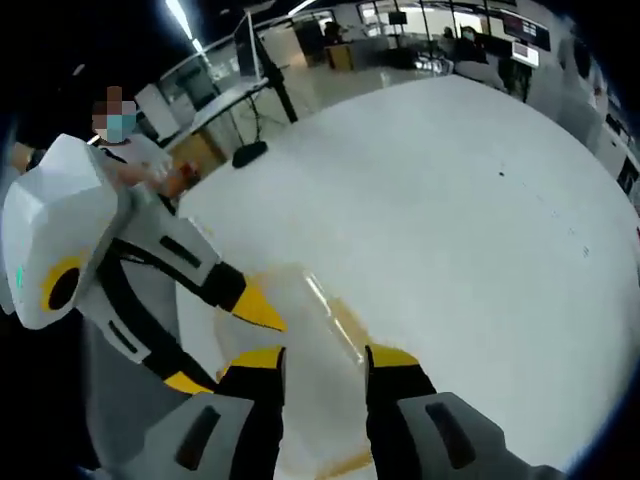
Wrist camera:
How far does pixel (272, 247) sit from pixel (220, 368)? [cm] Just the number. Answer: 18.7
Give me the range from the camera to the container at (320, 340). [cm] Just the number. Answer: 21.1
depth of pixel (294, 92)
[cm] Just the number. Answer: 309.0
Give me the depth of pixel (272, 247). [cm] Just the number. Answer: 29.8
